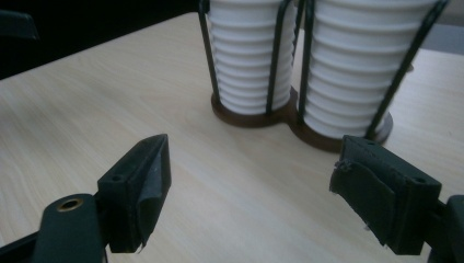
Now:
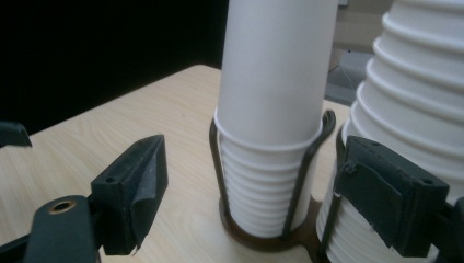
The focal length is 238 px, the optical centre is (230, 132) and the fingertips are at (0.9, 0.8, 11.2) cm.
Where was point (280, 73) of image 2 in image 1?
out of view
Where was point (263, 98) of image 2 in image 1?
out of view
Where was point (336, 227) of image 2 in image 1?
[307, 94]
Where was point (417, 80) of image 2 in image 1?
out of view
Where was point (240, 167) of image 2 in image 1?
[226, 45]
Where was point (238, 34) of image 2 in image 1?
out of view
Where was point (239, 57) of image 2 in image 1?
out of view
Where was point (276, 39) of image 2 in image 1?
out of view
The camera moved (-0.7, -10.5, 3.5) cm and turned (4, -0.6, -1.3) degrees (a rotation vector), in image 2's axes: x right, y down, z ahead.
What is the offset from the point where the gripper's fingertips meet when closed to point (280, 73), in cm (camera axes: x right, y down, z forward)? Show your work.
Same point in image 1: out of view, so can't triangulate
Depth by eye: about 15.4 cm
Right of the camera = (x - centre x) * depth / focal length = (280 - 230) * 15.4 / 238 = 3.2 cm
Down from the camera = (y - centre y) * depth / focal length = (73 - 132) * 15.4 / 238 = -3.8 cm
Offset = (right, down, depth) - fingertips = (3.2, -3.8, 15.4) - (0.9, 0.8, 11.2) = (2.3, -4.6, 4.2) cm
Between the fingers? no
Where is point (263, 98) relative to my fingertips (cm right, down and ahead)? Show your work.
Same point in image 1: out of view, so can't triangulate
Depth by eye: about 16.3 cm
Right of the camera = (x - centre x) * depth / focal length = (263 - 230) * 16.3 / 238 = 2.3 cm
Down from the camera = (y - centre y) * depth / focal length = (98 - 132) * 16.3 / 238 = -2.3 cm
Offset = (right, down, depth) - fingertips = (2.3, -2.3, 16.3) - (0.9, 0.8, 11.2) = (1.4, -3.1, 5.1) cm
Between the fingers? no
